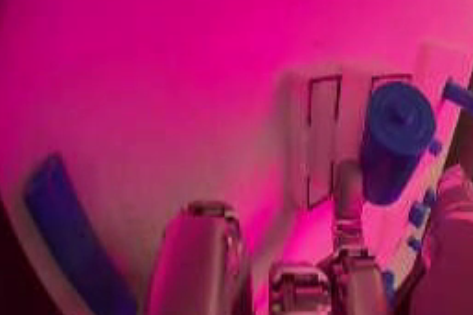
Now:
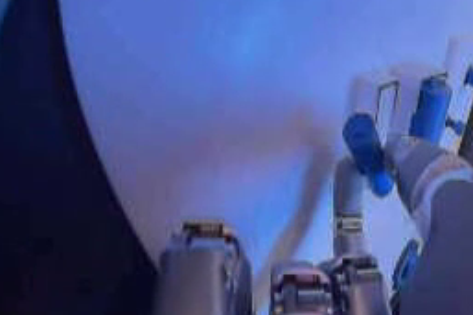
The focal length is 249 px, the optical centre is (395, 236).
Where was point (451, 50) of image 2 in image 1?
[424, 55]
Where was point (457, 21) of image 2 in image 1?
[432, 23]
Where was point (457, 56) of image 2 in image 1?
[432, 63]
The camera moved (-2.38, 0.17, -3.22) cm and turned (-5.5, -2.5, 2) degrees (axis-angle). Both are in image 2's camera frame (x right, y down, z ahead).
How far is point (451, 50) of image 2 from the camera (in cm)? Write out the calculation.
Same point in image 1: (424, 55)
Lens distortion: too large to triangulate
Depth by eye: about 19.8 cm
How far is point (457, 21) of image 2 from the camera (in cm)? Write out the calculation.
Same point in image 1: (432, 23)
Lens distortion: too large to triangulate
Depth by eye: about 18.4 cm
